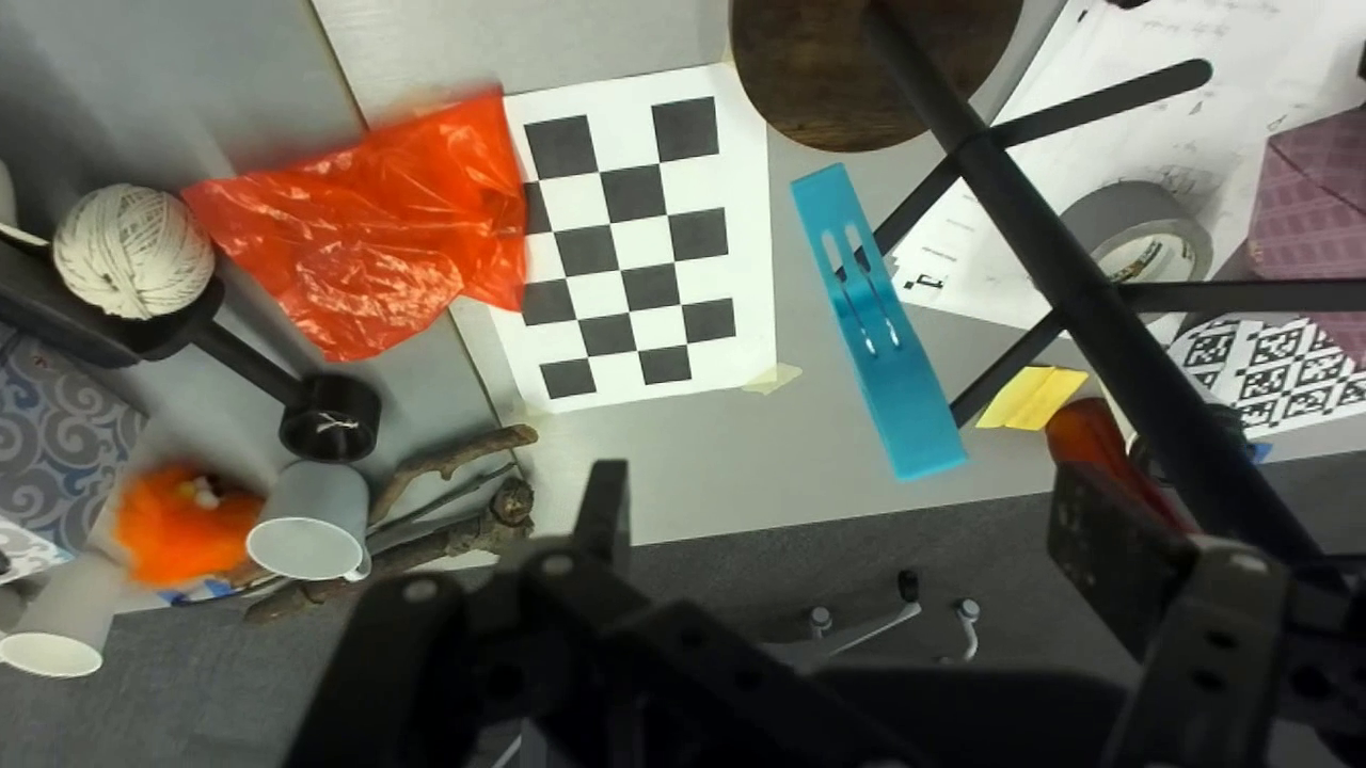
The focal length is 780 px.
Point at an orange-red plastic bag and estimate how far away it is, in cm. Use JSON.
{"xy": [377, 230], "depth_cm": 50.7}
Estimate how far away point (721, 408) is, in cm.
68.6
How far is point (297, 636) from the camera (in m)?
2.118
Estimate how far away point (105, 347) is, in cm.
51.8
